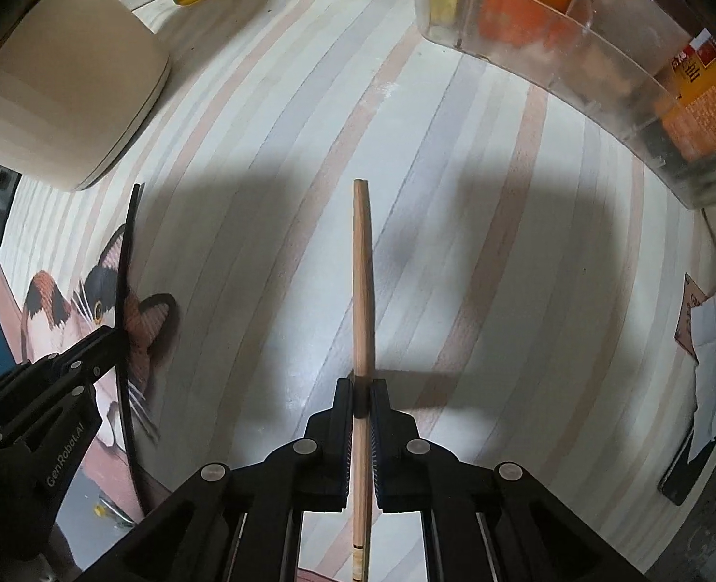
**Question:** Find the distance between pixel <389, 538> and the camera. Tell me briefly.
**Answer:** By my estimate, pixel <389, 538> is 108 millimeters from the camera.

**Question:** Depth to pixel <491, 176>, please. Tell me briefly.
**Answer:** The distance between the lens and pixel <491, 176> is 115 millimeters.

**Question:** Is pixel <134, 167> further away from the camera than pixel <327, 483>?
**Answer:** yes

**Question:** Estimate the camera's range to pixel <333, 390>. Tell me briefly.
**Answer:** By my estimate, pixel <333, 390> is 117 millimeters from the camera.

**Question:** How far away does pixel <545, 296> sit from the point where this was shot? Tell me briefly.
**Answer:** The distance between the lens and pixel <545, 296> is 109 millimeters.

